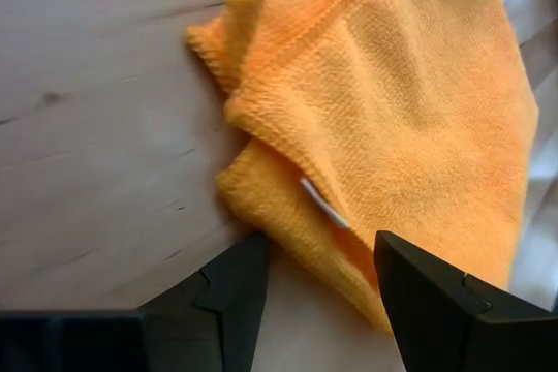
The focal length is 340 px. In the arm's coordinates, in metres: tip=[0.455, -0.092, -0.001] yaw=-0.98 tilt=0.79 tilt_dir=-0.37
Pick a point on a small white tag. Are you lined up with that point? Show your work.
Small white tag: pixel (323, 203)
Going straight down, the gripper lands at: (320, 246)
Gap right in the picture ~ -0.001 m
Gap up in the picture ~ 0.015 m
Picture right, in the arm's axes = (cos(yaw), sin(yaw)) = (cos(-0.98), sin(-0.98)) = (0.557, -0.830)
Picture up, in the arm's axes = (-sin(yaw), cos(yaw)) = (0.830, 0.557)
Move = gap right * picture right + gap up * picture up = -0.001 * (0.557, -0.830) + 0.015 * (0.830, 0.557) = (0.012, 0.009) m
Goal = tip + move = (0.455, -0.092) + (0.012, 0.009) = (0.467, -0.083) m
Distance to move = sqrt(0.012**2 + 0.009**2) = 0.015 m
Lined up (within 0.02 m)? 0.015 < 0.02, so yes
